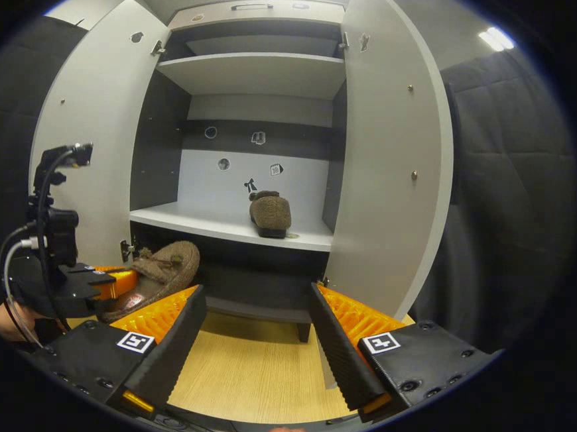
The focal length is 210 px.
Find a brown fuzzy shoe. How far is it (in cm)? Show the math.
Position in the image: (271, 207)
Endpoints: (250, 214), (290, 214)
Apparent size = 290 - 250 = 40 px
Real size ≈ 8.1 cm
Distance = focal length · real size / apparent size = 210 · 8.1 / 40 = 42.5 cm
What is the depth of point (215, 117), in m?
0.654
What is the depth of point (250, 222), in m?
0.525
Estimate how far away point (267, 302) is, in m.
0.445
